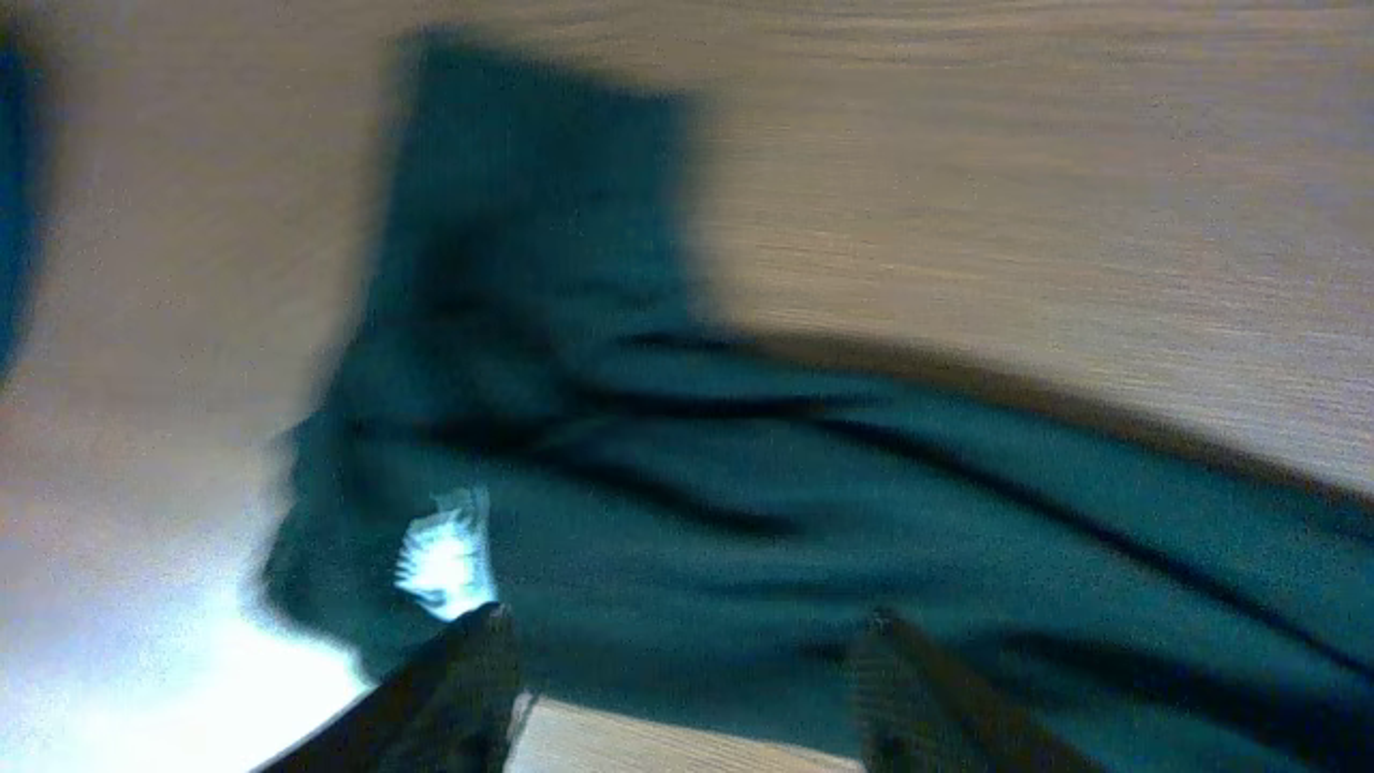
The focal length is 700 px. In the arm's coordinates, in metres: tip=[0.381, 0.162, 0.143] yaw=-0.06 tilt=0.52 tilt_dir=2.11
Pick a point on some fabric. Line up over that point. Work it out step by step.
Fabric: at (741, 494)
Spot straight below the gripper: (811, 493)
Offset right in the picture ≈ -0.023 m
Offset up in the picture ≈ -0.001 m
Picture right, in the arm's axes = (cos(yaw), sin(yaw)) = (cos(-0.06), sin(-0.06)) = (0.998, -0.060)
Picture up, in the arm's axes = (-sin(yaw), cos(yaw)) = (0.060, 0.998)
Move = offset right × picture right + offset up × picture up = -0.023 × (0.998, -0.060) + (-0.001) × (0.060, 0.998) = (-0.023, 0.000) m
New position = tip + move = (0.381, 0.162) + (-0.023, 0.000) = (0.358, 0.162) m
Length of the move = √((-0.023)² + 0.000²) = 0.023 m
Already lined up (within 0.02 m)? 0.023 ≥ 0.02, so no
